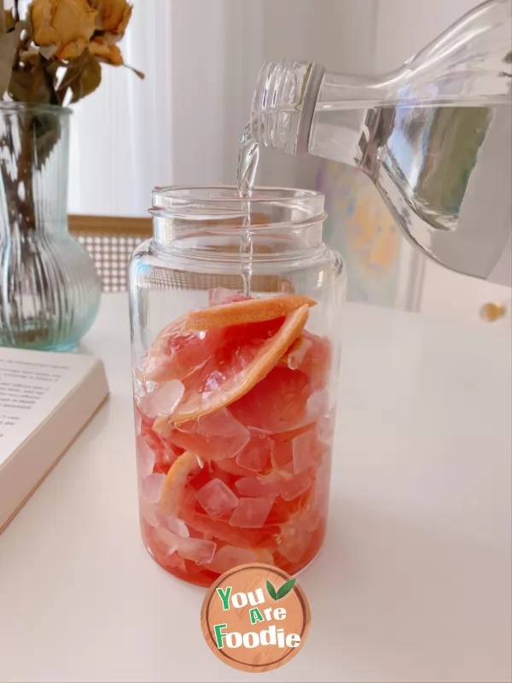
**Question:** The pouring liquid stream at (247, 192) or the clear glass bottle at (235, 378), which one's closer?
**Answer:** The clear glass bottle.

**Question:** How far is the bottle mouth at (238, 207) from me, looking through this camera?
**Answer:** 0.38 m.

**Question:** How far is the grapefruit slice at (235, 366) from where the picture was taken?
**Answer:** 0.37 m.

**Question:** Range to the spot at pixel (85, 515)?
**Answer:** 0.42 m.

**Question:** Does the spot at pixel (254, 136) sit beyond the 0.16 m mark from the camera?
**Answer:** Yes.

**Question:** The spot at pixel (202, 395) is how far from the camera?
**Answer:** 0.37 m.

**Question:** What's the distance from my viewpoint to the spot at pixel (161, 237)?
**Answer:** 0.39 m.

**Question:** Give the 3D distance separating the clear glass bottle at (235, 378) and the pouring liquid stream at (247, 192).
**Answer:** 0.10 m.

